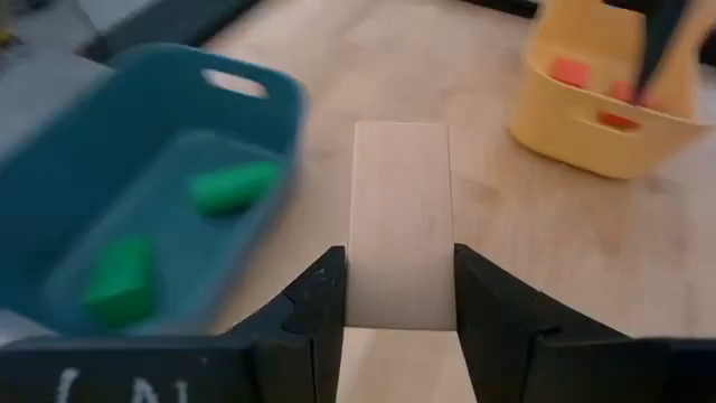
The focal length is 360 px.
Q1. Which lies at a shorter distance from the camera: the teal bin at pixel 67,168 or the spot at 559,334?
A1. The spot at 559,334

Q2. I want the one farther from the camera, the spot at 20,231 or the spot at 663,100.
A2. The spot at 663,100

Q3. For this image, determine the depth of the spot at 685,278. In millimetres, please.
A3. 257 mm

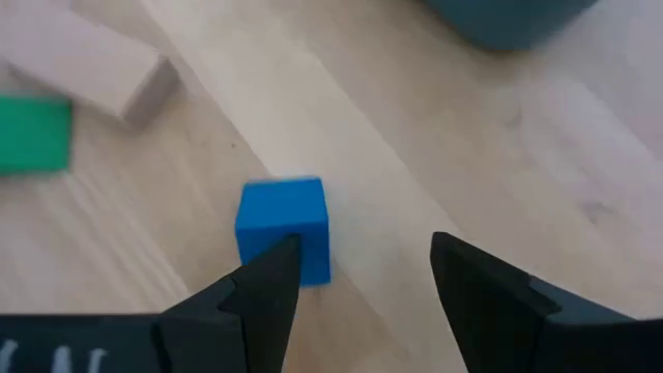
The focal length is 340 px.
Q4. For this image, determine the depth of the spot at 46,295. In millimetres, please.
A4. 114 mm

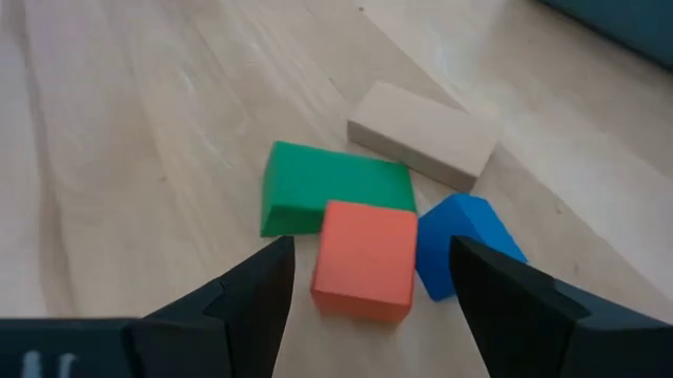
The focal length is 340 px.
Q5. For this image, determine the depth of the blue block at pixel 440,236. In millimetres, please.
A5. 121 mm

